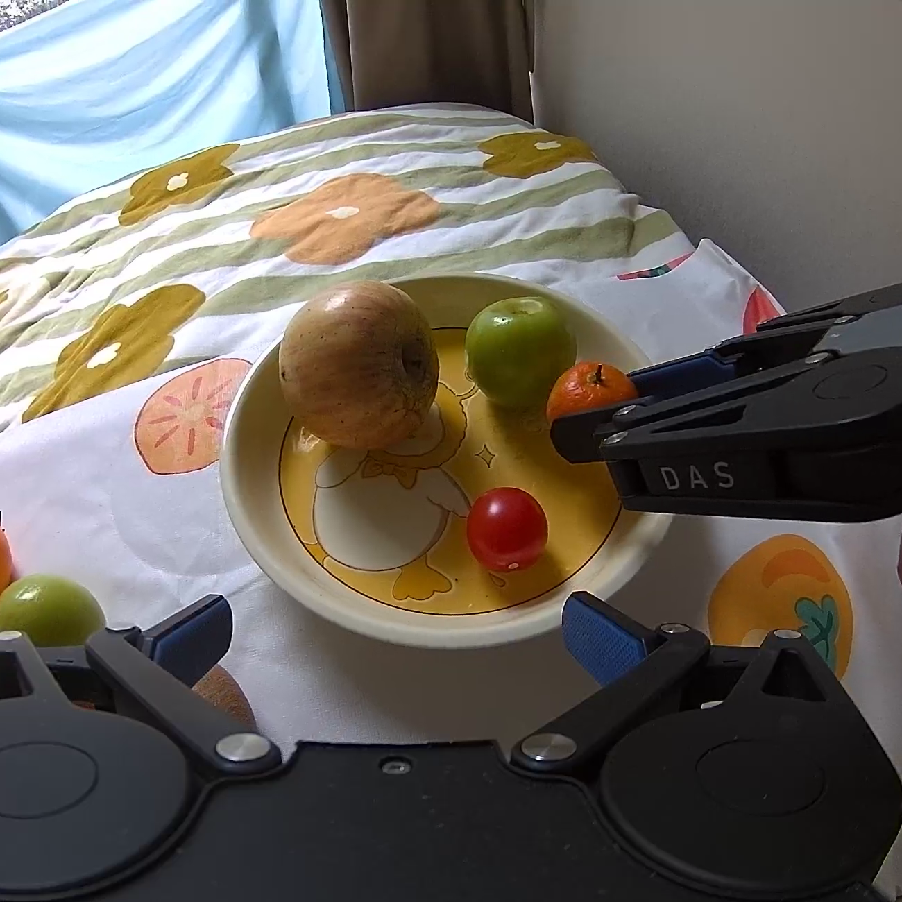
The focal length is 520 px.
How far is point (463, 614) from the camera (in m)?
0.194
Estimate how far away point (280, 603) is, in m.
0.212
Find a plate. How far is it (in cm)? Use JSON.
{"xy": [361, 533], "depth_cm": 22.0}
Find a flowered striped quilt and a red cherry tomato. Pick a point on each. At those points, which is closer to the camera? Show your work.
Flowered striped quilt: at (141, 279), depth ≈ 69.0 cm
Red cherry tomato: at (507, 524), depth ≈ 18.8 cm
Depths: 18.8 < 69.0
Answer: red cherry tomato
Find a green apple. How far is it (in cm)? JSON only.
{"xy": [518, 343], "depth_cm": 21.6}
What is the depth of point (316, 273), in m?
0.643
